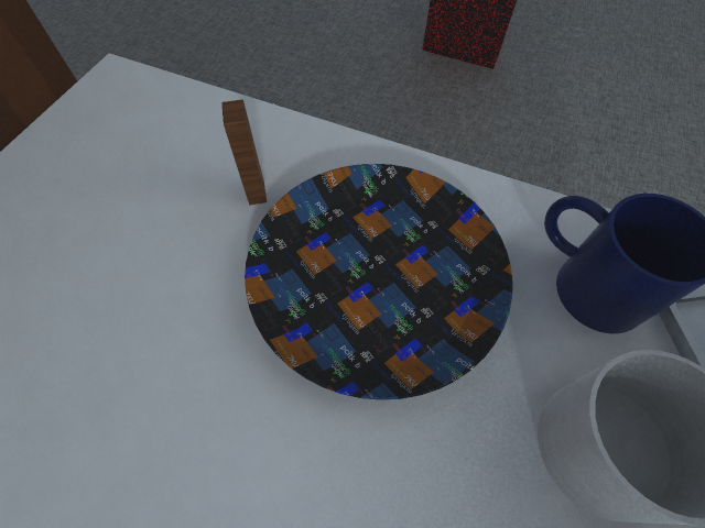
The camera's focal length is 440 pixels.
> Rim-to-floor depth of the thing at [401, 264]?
Approximately 1.7 centimeters
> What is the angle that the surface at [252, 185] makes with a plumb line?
Approximately 0°
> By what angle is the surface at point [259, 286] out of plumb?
Approximately 55°
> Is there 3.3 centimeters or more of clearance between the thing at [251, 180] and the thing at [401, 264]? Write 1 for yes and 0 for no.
0
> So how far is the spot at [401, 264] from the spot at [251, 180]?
Approximately 14.9 centimeters
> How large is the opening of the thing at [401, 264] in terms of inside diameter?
Approximately 21.1 centimeters
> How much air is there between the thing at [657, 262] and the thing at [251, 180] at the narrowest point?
Approximately 24.1 centimeters
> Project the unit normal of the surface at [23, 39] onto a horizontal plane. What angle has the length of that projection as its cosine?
Approximately 0°
